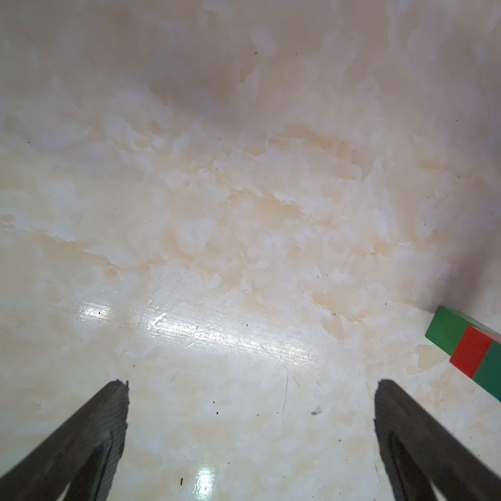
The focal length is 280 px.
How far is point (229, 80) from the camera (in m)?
0.178
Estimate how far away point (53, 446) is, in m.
0.071
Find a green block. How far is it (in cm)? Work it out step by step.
Location: (449, 322)
Edges: (448, 354), (469, 317)
Apparent span = sqrt((469 - 448)**2 + (354 - 317)**2) = 43 px
Physical span ~ 3.5 cm
Distance = focal length * physical span / apparent span = 280 * 3.5 / 43 = 22.8 cm
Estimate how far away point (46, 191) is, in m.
0.169
